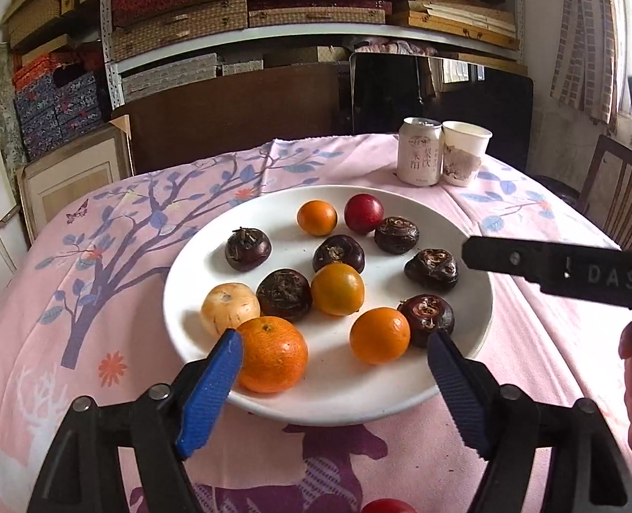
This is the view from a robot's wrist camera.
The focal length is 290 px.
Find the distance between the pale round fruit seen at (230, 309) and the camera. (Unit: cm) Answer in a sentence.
It's roughly 18.0 cm from the lens.
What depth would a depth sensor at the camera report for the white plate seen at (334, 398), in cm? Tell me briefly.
Estimated at 15.9 cm.
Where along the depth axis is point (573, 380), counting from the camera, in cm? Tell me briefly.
14.1 cm or so.
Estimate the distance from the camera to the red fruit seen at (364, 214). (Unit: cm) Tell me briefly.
Roughly 27.4 cm.
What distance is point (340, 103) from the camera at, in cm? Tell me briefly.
Around 101.3 cm.
